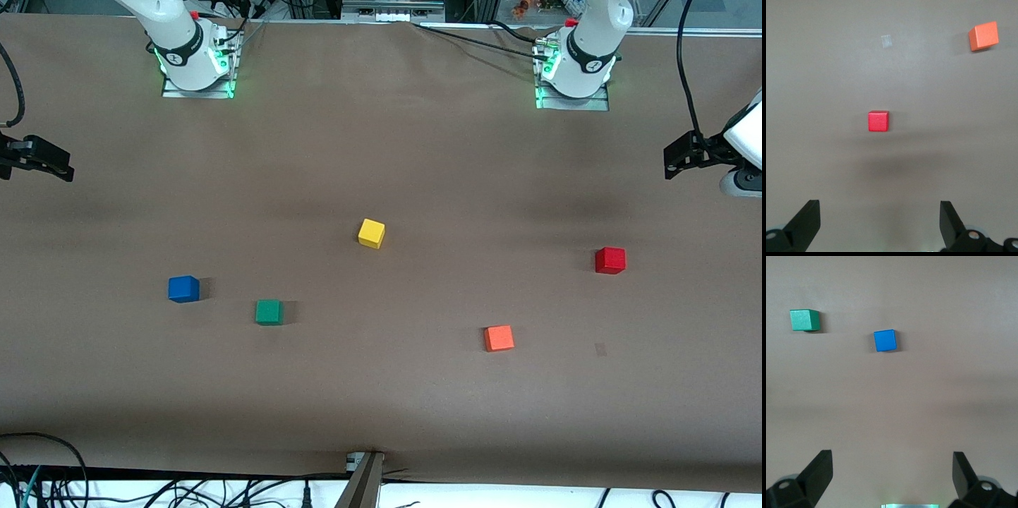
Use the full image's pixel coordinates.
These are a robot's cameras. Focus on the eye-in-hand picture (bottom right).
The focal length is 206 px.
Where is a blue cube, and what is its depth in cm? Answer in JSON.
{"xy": [884, 340], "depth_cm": 50.5}
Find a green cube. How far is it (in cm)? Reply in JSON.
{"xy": [804, 320], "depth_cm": 49.4}
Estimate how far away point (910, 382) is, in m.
0.58
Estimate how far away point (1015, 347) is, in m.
0.56
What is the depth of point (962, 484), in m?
0.12
